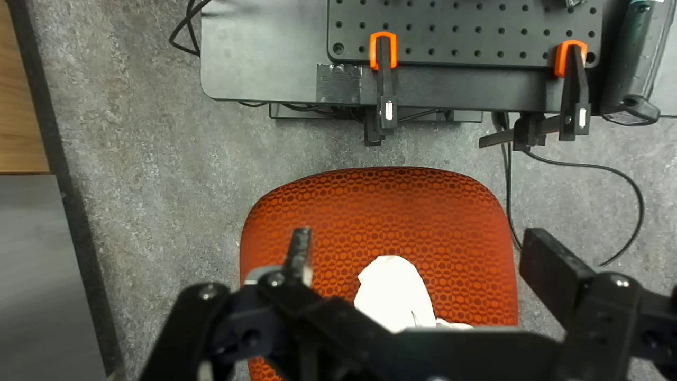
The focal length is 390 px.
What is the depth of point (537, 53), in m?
0.447
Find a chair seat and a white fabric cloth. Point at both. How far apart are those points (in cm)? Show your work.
Chair seat: at (421, 215), depth ≈ 73.1 cm
White fabric cloth: at (391, 298), depth ≈ 67.1 cm
Gap across the image ≈ 15.4 cm
Depth gap = 73.1 − 67.1 = 6.0 cm
Total distance = √(gap across the image² + depth gap²) = √(15.4² + 6.0²) = 16.5 cm
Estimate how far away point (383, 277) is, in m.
0.692
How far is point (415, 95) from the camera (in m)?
0.466
